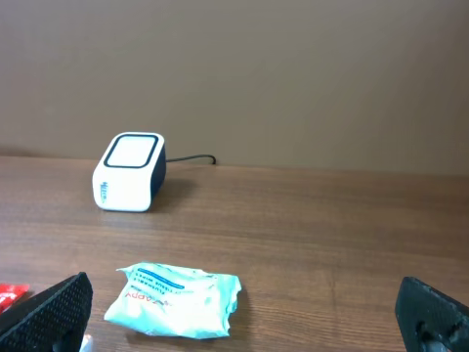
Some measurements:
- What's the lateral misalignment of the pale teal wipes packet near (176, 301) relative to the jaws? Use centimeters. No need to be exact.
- left by 6cm
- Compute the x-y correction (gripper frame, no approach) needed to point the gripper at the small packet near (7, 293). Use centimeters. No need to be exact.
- left by 24cm, down by 17cm
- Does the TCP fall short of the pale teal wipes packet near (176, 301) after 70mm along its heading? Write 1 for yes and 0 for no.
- 1
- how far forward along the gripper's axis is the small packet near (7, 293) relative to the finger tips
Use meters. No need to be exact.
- 0.16m
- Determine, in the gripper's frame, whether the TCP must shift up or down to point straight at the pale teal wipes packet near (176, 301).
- down
